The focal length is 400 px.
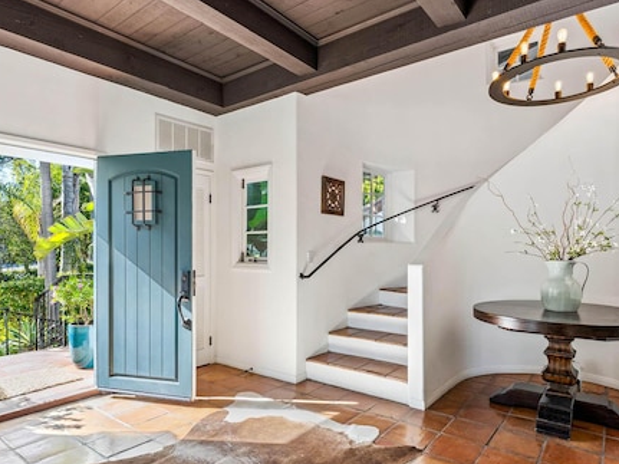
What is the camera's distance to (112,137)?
3678 millimetres

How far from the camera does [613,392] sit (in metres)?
3.37

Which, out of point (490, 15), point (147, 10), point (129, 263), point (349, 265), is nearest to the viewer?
point (490, 15)

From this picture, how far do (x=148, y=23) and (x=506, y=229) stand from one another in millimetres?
3575

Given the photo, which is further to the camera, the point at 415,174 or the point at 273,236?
the point at 415,174

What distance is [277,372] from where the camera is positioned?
388 centimetres

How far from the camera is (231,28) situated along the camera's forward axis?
2745 millimetres

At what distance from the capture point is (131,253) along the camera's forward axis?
3529 millimetres

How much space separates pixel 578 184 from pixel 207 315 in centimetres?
391

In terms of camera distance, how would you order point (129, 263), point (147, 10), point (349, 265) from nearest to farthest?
point (147, 10) < point (129, 263) < point (349, 265)

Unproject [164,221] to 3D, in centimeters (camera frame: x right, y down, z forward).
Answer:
(-120, -8, 345)

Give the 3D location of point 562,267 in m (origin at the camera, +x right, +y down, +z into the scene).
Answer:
(1.80, 0.26, 2.78)

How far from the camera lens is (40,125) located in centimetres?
324

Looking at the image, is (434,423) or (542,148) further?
(542,148)

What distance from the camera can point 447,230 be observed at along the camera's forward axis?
12.1ft

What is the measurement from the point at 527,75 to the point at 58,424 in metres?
6.24

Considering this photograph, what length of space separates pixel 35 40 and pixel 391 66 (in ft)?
8.33

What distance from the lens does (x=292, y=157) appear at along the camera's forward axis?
3.83 meters

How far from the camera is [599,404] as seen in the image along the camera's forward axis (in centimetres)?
279

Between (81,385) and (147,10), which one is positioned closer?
(147,10)

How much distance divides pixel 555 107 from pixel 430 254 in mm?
2966

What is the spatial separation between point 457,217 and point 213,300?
8.81ft

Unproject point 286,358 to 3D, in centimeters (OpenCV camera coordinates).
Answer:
(-21, 120, 382)
